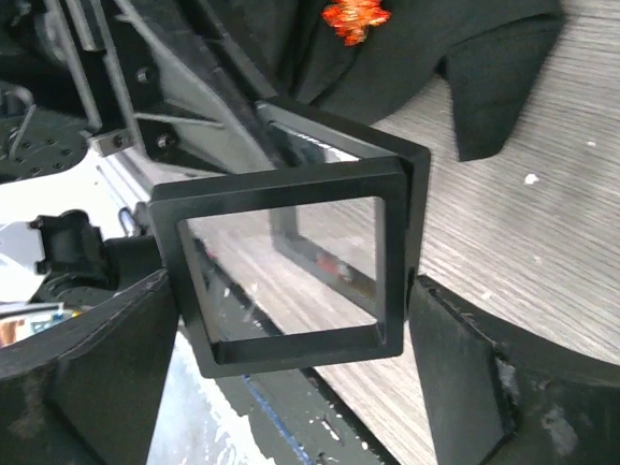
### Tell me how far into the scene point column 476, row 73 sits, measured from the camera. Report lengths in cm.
20.5 centimeters.

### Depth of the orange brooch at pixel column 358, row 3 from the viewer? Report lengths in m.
0.272 meters.

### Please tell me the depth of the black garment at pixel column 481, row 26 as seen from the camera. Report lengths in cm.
20.1 centimeters.

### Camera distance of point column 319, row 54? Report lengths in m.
0.304 meters.

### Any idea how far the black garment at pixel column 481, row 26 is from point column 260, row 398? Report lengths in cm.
33.6 centimeters.

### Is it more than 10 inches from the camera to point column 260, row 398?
Yes.

